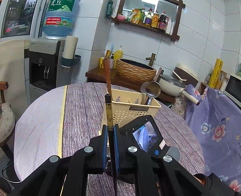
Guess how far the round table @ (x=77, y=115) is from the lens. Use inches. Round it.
15
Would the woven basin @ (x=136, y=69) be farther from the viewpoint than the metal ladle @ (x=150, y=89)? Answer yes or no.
Yes.
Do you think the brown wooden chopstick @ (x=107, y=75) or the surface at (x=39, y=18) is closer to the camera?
brown wooden chopstick @ (x=107, y=75)
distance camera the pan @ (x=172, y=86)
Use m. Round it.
0.81
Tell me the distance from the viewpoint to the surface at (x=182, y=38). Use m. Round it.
1.02
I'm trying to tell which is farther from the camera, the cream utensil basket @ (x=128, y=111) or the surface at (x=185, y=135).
surface at (x=185, y=135)
